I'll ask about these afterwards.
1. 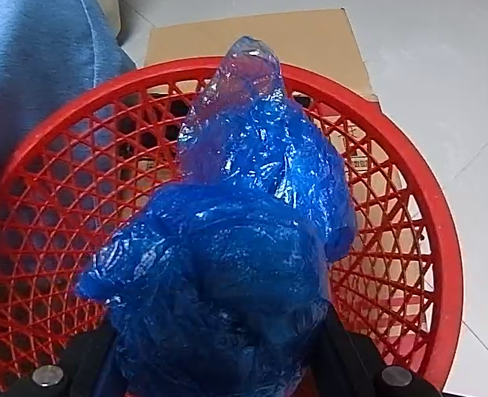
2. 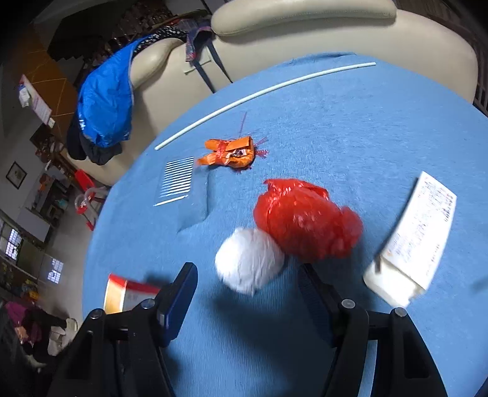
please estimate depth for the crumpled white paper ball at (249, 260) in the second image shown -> 114 millimeters
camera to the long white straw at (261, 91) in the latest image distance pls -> 350 millimeters
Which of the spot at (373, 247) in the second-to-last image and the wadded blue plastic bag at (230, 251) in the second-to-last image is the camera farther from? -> the spot at (373, 247) in the second-to-last image
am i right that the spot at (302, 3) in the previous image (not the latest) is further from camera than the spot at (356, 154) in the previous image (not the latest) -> yep
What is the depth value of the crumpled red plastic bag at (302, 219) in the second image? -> 116 millimeters
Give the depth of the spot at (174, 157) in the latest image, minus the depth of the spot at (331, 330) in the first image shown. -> 230 millimeters
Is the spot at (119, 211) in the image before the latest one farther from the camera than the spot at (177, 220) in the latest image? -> yep
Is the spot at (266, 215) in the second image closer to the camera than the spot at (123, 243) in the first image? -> nope
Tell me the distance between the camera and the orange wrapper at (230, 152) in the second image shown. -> 227 millimeters
